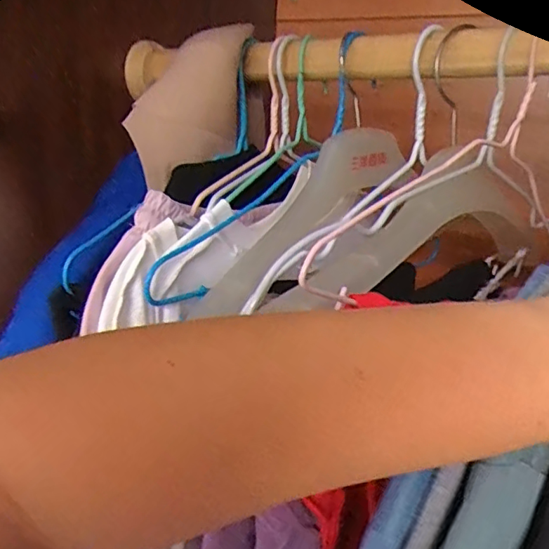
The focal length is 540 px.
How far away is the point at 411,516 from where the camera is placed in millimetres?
264

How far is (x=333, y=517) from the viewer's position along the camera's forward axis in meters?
0.352

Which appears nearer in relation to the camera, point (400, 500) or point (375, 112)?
point (400, 500)

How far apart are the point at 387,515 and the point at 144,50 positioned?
1.621 feet

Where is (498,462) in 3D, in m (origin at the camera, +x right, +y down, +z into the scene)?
(0.100, 0.084, 0.239)

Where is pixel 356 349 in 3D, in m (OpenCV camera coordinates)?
(0.030, 0.028, 0.197)

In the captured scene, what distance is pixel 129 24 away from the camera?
1.793ft

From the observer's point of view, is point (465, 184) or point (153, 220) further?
point (465, 184)

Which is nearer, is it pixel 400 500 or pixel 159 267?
pixel 400 500

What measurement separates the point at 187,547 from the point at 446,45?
1.353ft

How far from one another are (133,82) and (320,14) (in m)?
0.408

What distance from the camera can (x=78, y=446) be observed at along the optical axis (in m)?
0.192

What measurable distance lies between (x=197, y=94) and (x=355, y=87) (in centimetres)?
13.5

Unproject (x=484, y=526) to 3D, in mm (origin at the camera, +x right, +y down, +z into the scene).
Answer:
(95, 114, 243)

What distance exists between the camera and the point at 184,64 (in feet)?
1.494

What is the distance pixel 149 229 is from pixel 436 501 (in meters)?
0.247

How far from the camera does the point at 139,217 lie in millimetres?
379

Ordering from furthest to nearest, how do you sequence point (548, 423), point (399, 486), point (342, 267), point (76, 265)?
point (76, 265)
point (342, 267)
point (399, 486)
point (548, 423)

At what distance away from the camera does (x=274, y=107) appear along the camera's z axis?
48.7 centimetres

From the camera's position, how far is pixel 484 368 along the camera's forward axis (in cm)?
18.9

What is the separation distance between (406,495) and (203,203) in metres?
0.263

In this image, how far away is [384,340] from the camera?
19.7 cm

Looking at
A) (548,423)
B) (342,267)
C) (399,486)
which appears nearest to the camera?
(548,423)
